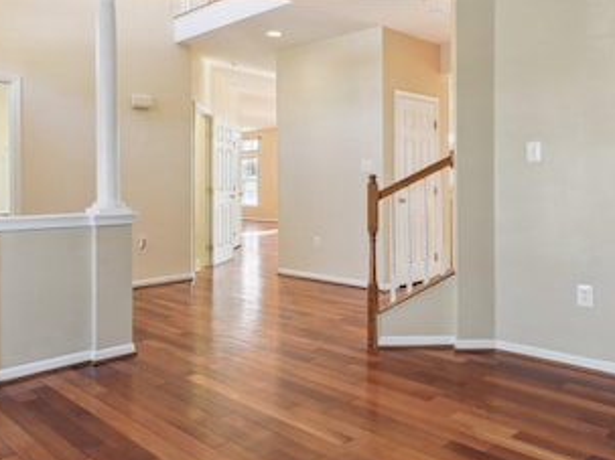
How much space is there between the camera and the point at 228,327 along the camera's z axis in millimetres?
4248

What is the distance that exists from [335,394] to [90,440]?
3.63 ft

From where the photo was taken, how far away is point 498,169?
3.44 meters

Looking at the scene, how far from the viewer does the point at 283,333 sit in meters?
4.04

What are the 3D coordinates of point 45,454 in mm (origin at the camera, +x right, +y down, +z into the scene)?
(-1004, 860, 2420)

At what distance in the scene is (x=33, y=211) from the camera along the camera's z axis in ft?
16.8

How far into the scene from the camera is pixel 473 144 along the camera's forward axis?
11.3 ft

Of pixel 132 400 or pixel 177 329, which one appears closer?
pixel 132 400

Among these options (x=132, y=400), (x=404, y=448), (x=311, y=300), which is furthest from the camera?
(x=311, y=300)

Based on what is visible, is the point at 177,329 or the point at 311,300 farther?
the point at 311,300

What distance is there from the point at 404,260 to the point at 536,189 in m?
2.46

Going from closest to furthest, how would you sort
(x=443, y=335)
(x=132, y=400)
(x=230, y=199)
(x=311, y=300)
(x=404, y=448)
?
(x=404, y=448)
(x=132, y=400)
(x=443, y=335)
(x=311, y=300)
(x=230, y=199)

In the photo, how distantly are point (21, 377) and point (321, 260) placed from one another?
3.27m

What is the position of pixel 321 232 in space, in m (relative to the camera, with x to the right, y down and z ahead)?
(0.18, 0.00, 6.03)

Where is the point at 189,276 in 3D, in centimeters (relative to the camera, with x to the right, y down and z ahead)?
(-121, 46, 619)

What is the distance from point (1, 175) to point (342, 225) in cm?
398

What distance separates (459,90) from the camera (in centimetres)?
345

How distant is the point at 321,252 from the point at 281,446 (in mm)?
3731

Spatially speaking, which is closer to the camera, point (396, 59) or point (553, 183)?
point (553, 183)

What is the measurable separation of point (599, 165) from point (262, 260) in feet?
17.1

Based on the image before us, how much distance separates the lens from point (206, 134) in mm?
7204

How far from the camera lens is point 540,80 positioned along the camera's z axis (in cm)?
319

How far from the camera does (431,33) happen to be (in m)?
5.57
